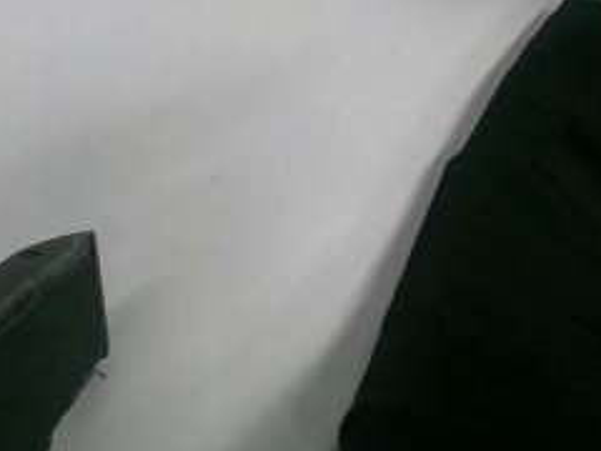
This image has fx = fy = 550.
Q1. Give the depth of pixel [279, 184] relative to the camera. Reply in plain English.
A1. 13.2 centimeters.

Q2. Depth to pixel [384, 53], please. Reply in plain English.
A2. About 17.0 centimeters.

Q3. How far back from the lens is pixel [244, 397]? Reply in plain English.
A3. Looks like 10.3 centimeters.

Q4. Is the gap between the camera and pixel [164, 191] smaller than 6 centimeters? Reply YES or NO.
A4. NO

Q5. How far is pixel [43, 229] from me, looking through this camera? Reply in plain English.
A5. I'd estimate 10.7 centimeters.

